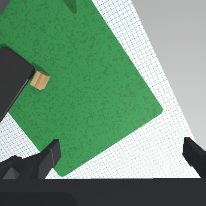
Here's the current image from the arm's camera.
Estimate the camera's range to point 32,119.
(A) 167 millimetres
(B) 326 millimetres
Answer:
B
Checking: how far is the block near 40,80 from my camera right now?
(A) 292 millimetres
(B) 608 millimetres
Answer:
A
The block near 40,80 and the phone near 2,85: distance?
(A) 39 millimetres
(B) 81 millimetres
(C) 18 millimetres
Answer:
B
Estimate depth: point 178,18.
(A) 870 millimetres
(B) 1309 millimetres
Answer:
A
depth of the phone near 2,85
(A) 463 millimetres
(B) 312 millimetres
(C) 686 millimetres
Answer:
B
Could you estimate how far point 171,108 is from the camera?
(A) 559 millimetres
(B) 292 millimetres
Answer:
B
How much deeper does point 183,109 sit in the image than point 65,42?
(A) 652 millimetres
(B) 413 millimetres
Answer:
A
